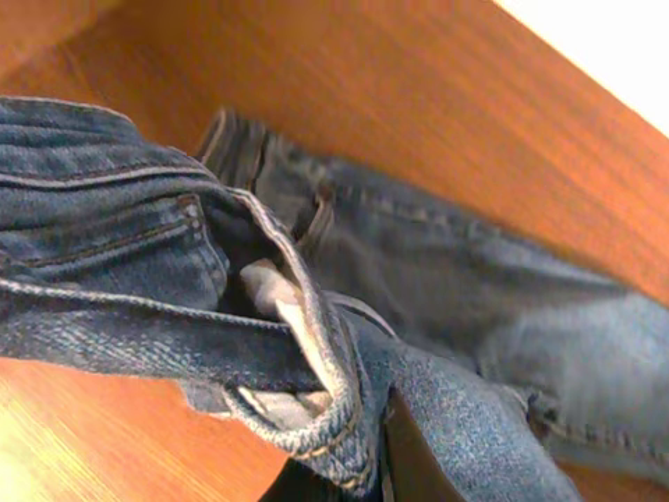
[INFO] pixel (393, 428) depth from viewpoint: 7 centimetres
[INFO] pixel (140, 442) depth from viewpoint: 34 centimetres
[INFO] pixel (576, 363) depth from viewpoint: 41 centimetres
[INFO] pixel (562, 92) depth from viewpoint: 51 centimetres
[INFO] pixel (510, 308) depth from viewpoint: 42 centimetres
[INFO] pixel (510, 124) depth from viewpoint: 49 centimetres
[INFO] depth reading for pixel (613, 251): 45 centimetres
